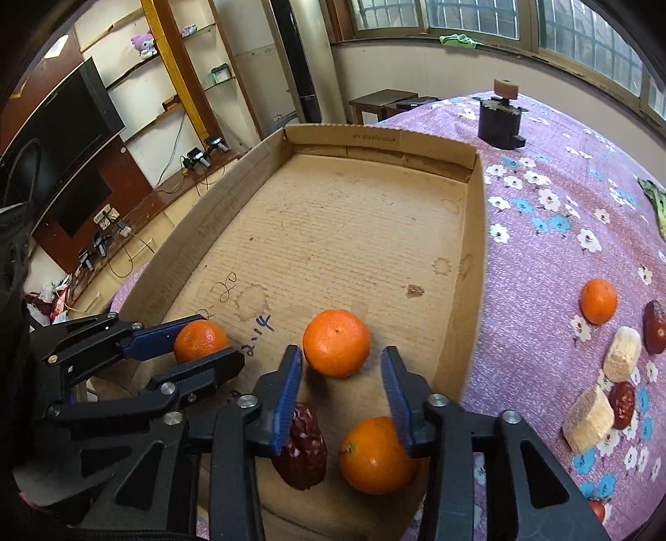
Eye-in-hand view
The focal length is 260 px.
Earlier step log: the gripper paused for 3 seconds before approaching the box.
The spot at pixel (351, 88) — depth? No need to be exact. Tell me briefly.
Maybe 1525 mm.
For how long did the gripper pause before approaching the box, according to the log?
3 seconds
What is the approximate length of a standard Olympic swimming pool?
50 metres
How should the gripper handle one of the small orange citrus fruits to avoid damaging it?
Grip it gently without squeezing.
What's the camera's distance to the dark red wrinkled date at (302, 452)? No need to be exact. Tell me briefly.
It's roughly 91 mm from the lens.
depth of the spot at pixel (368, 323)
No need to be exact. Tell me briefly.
Close to 145 mm.
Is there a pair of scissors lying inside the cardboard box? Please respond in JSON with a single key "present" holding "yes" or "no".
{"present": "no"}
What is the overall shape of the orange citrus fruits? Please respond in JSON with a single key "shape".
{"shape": "round"}
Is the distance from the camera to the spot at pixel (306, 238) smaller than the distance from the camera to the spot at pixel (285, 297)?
No
